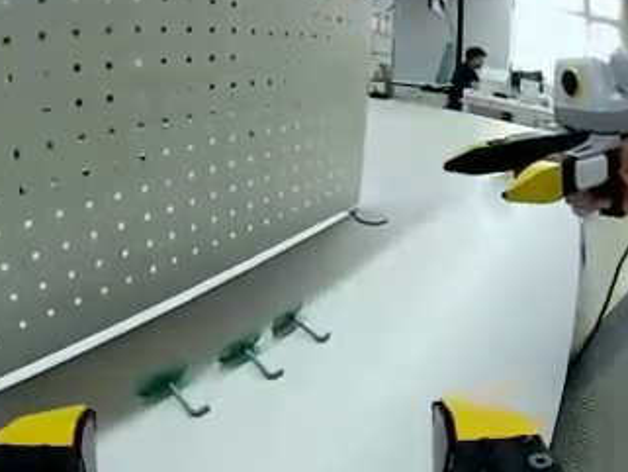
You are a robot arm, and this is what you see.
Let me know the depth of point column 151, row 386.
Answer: 27.9 centimetres
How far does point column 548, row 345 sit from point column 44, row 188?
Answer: 46.9 centimetres
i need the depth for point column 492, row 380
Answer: 32.2 centimetres
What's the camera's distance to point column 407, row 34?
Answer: 493.1 centimetres
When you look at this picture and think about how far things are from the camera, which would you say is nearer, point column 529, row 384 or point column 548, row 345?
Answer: Point column 529, row 384
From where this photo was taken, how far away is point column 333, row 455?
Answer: 25.3 centimetres
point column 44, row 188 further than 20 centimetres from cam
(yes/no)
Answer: Yes
